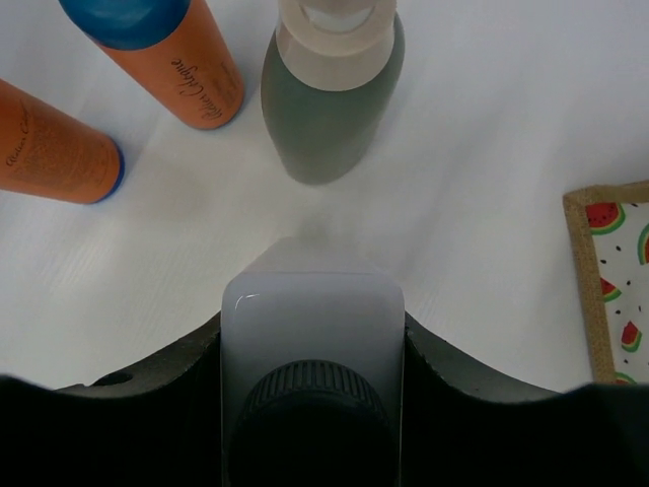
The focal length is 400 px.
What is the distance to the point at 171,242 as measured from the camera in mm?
296

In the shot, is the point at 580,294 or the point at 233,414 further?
the point at 580,294

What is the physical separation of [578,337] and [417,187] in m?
0.17

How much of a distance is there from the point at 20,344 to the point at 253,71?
26.8 cm

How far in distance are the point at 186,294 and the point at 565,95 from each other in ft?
1.07

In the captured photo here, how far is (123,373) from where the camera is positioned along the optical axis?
7.8 cm

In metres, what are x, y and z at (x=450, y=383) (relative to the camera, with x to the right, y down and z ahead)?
(0.023, 0.025, 0.071)

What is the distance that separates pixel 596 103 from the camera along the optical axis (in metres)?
0.30

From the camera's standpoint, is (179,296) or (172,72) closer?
(172,72)

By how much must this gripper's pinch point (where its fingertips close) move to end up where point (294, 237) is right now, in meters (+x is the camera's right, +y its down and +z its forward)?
(-0.018, -0.027, 0.147)

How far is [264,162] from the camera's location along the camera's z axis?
0.30m

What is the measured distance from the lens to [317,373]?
8.7 centimetres

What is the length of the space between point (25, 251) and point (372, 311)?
12.02 inches

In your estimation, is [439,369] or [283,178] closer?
[439,369]

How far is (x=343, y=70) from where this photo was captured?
0.15 m

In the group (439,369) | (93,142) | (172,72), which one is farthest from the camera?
(93,142)

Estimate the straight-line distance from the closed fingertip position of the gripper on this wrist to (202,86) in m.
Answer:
0.15

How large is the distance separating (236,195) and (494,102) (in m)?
0.21

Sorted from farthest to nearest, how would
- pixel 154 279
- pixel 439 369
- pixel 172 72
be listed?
pixel 154 279
pixel 172 72
pixel 439 369

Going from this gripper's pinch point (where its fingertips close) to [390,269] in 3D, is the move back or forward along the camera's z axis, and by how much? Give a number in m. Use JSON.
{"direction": "forward", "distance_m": 0.149}

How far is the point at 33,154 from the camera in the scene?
20.3 centimetres

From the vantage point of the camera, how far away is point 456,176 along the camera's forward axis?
0.986 feet

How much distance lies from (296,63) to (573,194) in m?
0.25

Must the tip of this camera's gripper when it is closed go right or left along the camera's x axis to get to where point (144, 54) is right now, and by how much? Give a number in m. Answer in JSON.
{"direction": "left", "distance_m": 0.078}

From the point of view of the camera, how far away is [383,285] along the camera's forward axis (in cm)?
10.2

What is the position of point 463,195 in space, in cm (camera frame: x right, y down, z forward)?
(10.6, -3.9, 30.0)

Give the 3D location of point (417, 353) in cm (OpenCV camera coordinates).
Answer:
(2.1, 2.4, 9.1)
